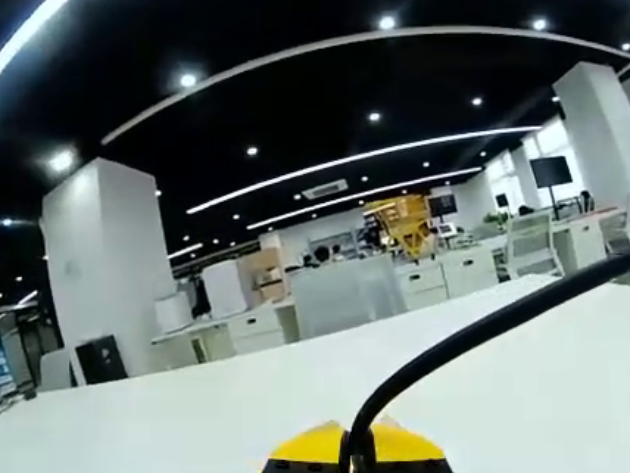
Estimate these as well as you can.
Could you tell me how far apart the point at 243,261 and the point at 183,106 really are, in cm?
183.9 centimeters
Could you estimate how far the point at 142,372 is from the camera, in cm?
228.1 centimeters
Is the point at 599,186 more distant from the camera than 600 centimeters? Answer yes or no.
no
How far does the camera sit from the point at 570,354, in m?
0.268 meters
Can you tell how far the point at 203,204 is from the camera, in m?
4.835 meters
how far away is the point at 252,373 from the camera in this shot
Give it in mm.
641 millimeters
